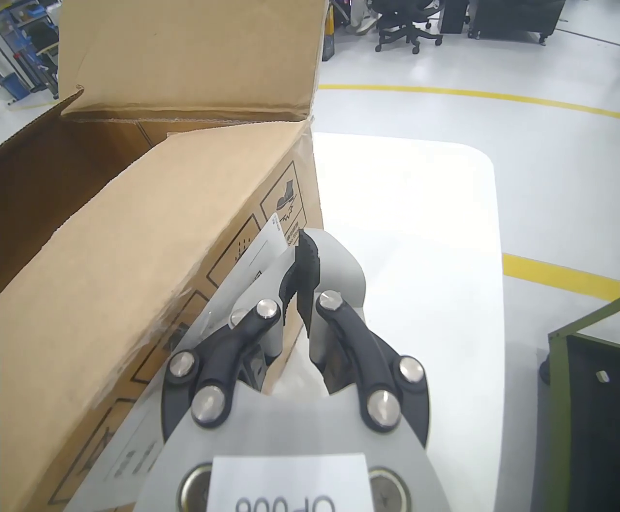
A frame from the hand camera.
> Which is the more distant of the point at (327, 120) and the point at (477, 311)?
The point at (327, 120).
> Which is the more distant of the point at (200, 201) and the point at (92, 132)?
The point at (92, 132).
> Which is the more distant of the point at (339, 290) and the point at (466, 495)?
The point at (466, 495).
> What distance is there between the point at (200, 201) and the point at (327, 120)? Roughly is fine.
Around 178 cm.
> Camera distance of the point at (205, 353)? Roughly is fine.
Around 7 cm.
